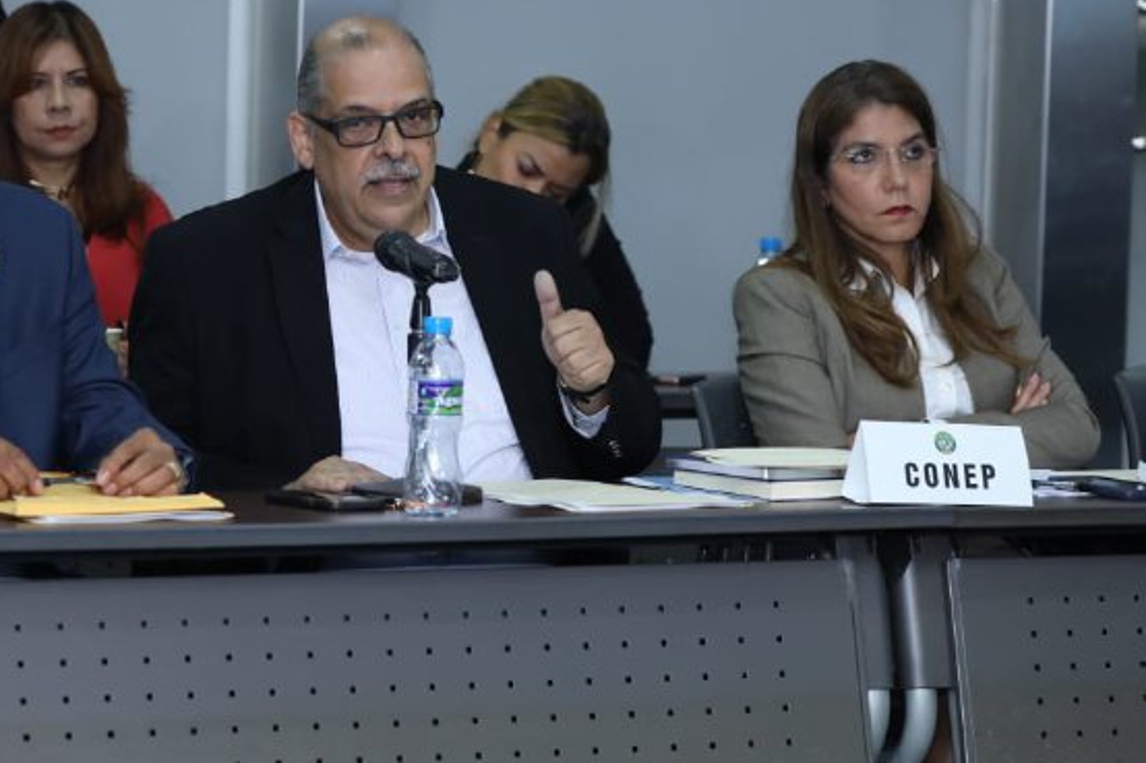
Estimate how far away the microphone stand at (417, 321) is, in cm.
558.6
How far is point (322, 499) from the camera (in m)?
5.227
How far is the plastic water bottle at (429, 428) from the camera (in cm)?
538.0
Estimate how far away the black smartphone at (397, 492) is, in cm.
546.8
